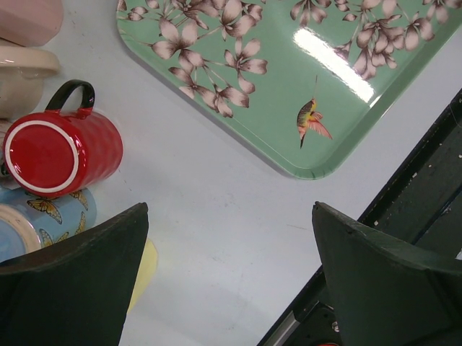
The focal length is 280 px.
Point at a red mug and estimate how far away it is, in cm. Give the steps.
Position in the image: (56, 151)
Opposite edges: (10, 173), (107, 118)
Apparent span = sqrt((107 - 10)^2 + (173 - 118)^2) = 112 px
Actual span ≈ 11.2 cm
Distance from the camera = focal length * actual span / apparent span = 280 * 11.2 / 112 = 28.0 cm
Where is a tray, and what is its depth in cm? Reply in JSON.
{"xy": [292, 73], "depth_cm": 32.3}
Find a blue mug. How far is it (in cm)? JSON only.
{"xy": [36, 223], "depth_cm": 25.8}
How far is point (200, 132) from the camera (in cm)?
34.2
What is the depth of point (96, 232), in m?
0.102
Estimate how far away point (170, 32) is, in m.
0.315
